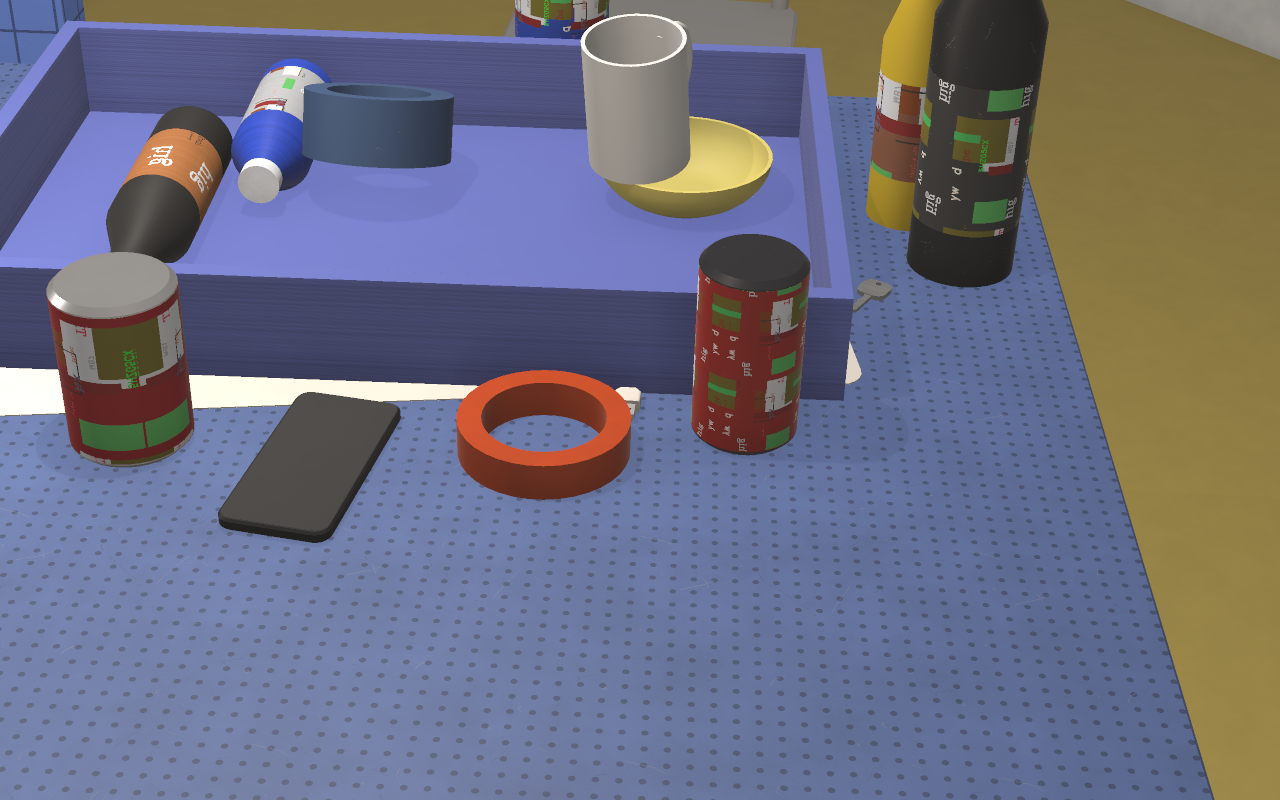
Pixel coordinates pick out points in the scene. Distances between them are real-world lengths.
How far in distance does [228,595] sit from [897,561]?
37.3 cm

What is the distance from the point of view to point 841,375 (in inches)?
48.32

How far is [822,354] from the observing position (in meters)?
1.219

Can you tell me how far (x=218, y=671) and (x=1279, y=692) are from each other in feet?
5.696

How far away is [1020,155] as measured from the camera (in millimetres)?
1323

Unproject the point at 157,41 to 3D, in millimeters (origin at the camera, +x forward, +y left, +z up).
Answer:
(1532, 382, 284)

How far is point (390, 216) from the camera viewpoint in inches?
56.19

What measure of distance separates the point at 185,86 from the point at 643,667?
76.0 cm

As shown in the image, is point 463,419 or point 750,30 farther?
point 750,30

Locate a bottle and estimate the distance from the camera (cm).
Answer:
(170,185), 133.6 cm

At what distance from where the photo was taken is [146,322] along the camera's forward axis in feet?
3.622

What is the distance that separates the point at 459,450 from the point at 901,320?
0.341 meters

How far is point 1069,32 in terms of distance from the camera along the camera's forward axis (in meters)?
4.206

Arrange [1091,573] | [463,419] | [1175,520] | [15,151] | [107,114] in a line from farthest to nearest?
[1175,520] → [107,114] → [15,151] → [463,419] → [1091,573]

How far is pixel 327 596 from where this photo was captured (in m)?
1.057

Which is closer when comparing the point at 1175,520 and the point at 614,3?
the point at 1175,520

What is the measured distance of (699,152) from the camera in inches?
58.97

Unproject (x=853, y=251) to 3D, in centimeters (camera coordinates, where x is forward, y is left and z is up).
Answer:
(140.7, -15.5, 10.8)
